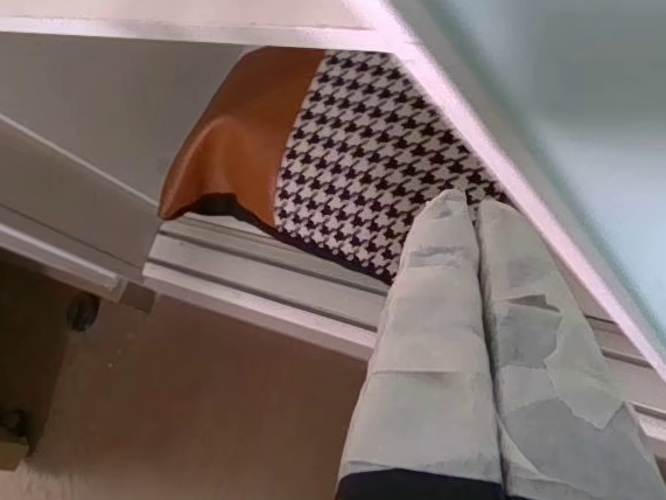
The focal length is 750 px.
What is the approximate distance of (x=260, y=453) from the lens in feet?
3.112

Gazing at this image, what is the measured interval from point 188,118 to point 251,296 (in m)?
0.278

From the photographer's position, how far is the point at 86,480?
1087 millimetres

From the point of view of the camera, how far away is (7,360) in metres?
1.275

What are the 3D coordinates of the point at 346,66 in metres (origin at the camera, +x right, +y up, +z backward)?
(0.017, 0.193, -0.795)

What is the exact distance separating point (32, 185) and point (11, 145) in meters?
0.053

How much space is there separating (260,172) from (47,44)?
29.6 centimetres

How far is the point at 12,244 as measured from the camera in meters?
0.980

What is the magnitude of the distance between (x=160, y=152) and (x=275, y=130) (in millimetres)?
282

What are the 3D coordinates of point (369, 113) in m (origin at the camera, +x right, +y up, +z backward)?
(0.038, 0.137, -0.765)

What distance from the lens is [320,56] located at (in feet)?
2.670

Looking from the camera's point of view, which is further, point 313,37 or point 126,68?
point 126,68

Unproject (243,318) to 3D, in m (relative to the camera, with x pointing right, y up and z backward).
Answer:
(-0.118, -0.092, -1.026)

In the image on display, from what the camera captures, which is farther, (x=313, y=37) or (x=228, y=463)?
(x=228, y=463)

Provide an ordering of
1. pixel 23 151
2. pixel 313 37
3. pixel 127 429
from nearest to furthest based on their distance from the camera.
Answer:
pixel 313 37 < pixel 23 151 < pixel 127 429

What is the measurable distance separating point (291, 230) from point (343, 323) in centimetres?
12.4

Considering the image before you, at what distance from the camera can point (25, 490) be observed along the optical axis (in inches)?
45.19

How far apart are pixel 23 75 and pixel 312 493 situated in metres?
0.583

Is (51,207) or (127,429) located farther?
(127,429)

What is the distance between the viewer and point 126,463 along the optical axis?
1060mm

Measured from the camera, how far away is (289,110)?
32.13 inches

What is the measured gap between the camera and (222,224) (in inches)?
40.50

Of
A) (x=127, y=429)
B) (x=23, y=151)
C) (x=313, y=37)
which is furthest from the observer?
(x=127, y=429)
